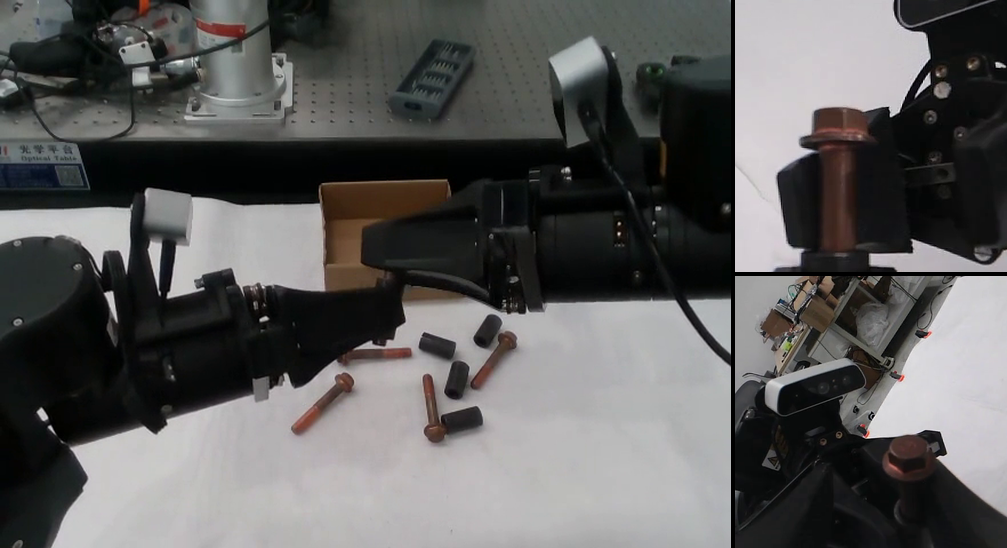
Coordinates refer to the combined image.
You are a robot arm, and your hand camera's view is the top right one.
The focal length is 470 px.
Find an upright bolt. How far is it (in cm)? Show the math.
Pixel: (834, 183)
Opposite edges: (820, 250), (843, 107)
Apparent size = √((843 − 820)² + (250 − 107)²) = 145 px
True size ≈ 3.6 cm
Depth = focal length × true size / apparent size = 470 × 3.6 / 145 = 11.7 cm
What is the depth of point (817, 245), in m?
0.11
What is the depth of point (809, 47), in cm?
74.1
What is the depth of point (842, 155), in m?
0.12
